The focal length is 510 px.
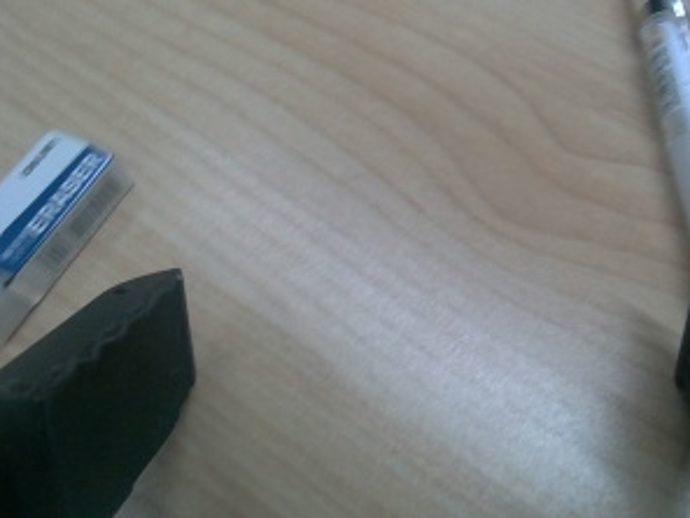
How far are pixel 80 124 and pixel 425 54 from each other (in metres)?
0.089

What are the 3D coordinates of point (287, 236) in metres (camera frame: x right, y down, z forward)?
(-0.012, -0.005, 0.112)

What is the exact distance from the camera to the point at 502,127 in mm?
120

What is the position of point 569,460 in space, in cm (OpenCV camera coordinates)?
(4.0, 3.6, 8.7)

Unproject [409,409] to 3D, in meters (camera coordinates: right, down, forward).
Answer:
(0.012, 0.028, 0.094)

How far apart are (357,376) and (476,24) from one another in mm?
101

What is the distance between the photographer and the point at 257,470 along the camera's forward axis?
92mm

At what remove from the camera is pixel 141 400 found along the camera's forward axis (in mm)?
72

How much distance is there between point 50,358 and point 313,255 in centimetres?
5.6

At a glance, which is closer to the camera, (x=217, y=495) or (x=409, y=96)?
(x=217, y=495)

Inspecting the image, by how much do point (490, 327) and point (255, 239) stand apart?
53 millimetres

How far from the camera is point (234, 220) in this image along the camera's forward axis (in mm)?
115

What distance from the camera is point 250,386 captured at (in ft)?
0.323

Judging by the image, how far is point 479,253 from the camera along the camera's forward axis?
106 mm

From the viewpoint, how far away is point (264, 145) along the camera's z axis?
0.405ft

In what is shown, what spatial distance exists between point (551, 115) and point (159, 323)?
10.0 cm

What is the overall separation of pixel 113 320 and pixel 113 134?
2.98 inches

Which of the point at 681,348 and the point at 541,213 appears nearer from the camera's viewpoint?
the point at 681,348

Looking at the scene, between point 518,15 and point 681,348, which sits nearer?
point 681,348

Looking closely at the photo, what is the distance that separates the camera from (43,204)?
10.7 cm

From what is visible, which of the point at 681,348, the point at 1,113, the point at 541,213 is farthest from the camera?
the point at 1,113

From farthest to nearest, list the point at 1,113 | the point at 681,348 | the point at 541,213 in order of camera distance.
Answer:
the point at 1,113 → the point at 541,213 → the point at 681,348

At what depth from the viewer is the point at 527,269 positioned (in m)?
0.104
